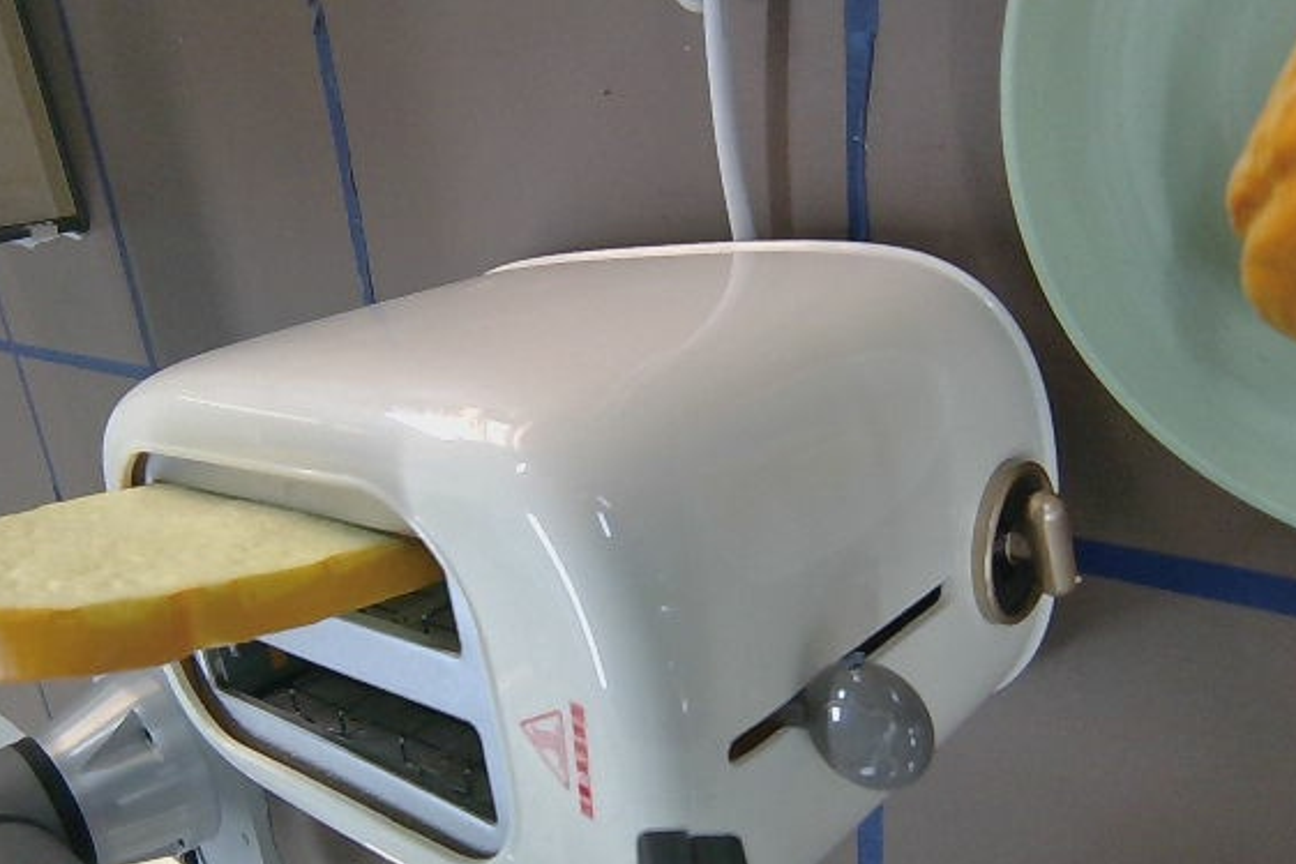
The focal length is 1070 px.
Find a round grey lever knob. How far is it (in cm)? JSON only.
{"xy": [870, 726], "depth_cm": 18.1}
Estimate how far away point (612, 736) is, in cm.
18.2
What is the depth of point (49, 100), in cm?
61.4
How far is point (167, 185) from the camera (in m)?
0.560
